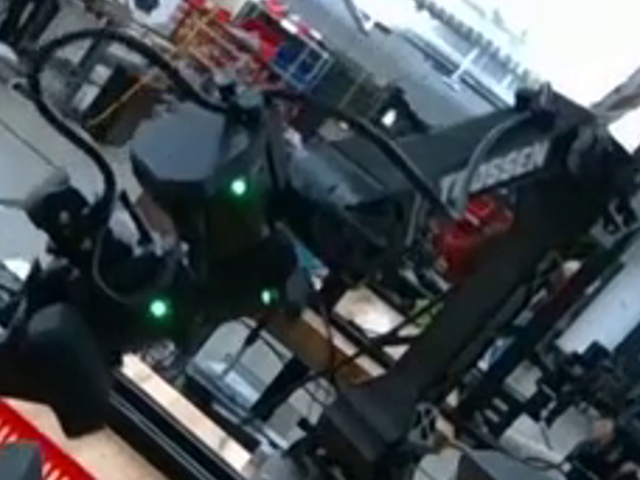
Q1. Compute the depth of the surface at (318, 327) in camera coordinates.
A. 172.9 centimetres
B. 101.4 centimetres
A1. A

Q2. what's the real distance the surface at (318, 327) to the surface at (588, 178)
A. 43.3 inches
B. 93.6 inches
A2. A

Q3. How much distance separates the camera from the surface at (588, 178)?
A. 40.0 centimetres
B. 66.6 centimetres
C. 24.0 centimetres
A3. B

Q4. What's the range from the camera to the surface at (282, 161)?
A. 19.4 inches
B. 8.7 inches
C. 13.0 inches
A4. A

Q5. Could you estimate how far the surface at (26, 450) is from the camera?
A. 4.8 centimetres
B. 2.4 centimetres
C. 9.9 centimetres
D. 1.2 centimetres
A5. C

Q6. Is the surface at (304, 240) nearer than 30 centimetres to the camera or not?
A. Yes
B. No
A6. B

